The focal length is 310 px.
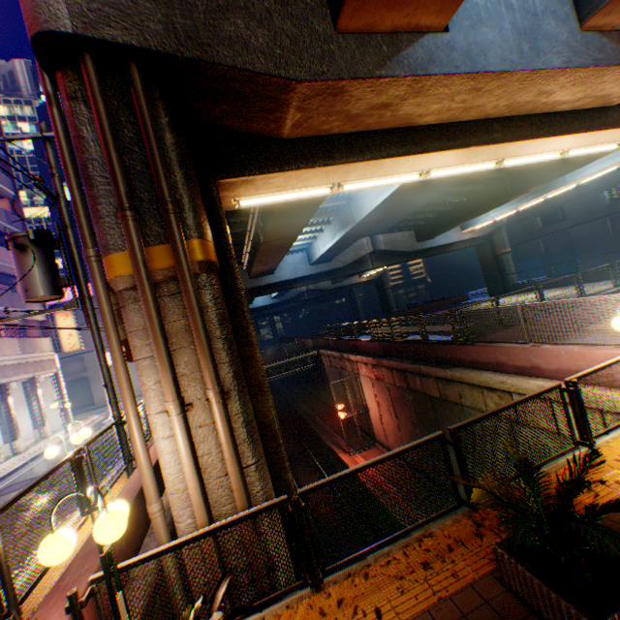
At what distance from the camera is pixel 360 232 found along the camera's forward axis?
20.0 meters

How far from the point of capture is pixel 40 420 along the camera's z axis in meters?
20.8

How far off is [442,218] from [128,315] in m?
27.1

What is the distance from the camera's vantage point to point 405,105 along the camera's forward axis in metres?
5.91

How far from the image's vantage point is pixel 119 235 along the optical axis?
435 cm

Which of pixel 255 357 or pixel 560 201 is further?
pixel 560 201

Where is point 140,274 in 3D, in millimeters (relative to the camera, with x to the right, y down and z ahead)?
(-2258, -472, 4141)

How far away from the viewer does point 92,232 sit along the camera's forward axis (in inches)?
189

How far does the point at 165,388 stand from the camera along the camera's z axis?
4133mm

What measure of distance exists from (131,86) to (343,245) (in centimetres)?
1901

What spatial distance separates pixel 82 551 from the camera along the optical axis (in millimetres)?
4645

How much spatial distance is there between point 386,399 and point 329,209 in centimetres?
1168

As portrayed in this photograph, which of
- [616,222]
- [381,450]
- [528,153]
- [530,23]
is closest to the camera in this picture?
[530,23]

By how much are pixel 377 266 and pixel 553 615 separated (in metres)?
29.2

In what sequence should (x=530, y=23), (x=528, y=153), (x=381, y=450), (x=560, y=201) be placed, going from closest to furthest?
1. (x=530, y=23)
2. (x=528, y=153)
3. (x=381, y=450)
4. (x=560, y=201)

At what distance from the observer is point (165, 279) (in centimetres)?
455

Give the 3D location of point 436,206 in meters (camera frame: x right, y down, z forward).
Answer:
(10.20, -8.33, 25.02)

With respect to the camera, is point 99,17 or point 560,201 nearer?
point 99,17

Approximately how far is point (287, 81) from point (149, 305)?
3.85 m

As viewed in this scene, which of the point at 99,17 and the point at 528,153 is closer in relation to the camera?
the point at 99,17

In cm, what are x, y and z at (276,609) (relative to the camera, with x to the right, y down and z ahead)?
(-41, 369, 382)

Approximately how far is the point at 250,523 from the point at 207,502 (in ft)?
2.15

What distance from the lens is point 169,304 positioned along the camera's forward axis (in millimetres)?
4547
